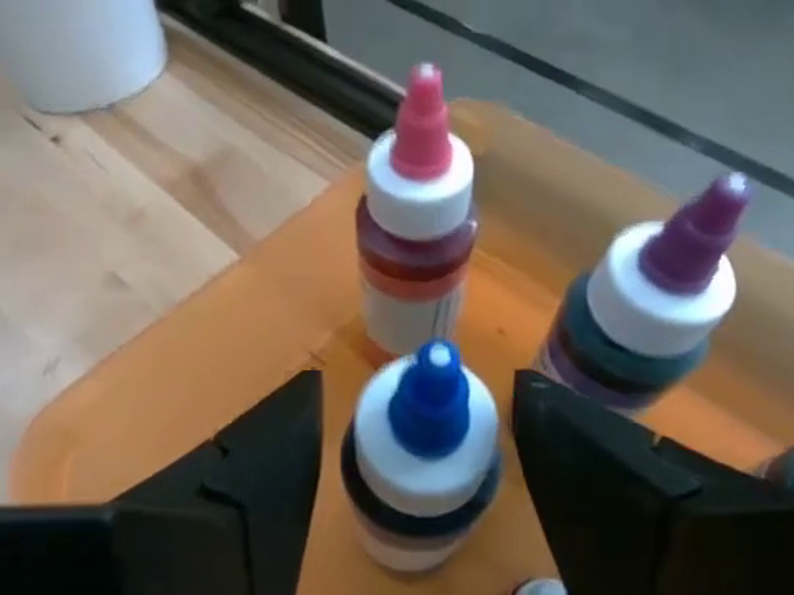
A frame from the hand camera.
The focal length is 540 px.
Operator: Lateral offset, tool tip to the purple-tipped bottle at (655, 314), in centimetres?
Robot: Right: 5.0cm
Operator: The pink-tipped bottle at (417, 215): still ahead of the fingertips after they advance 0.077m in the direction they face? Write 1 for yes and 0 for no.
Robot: 0
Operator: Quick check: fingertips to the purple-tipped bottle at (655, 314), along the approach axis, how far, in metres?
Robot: 0.009m
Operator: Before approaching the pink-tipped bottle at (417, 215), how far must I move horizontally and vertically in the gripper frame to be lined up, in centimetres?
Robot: Right: 0.1cm, up: 2.8cm
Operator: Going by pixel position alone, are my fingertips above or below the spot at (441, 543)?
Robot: Above
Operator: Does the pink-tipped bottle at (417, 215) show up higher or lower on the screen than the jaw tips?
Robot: Higher
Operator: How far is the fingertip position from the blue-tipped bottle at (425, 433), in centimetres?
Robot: 1.5cm
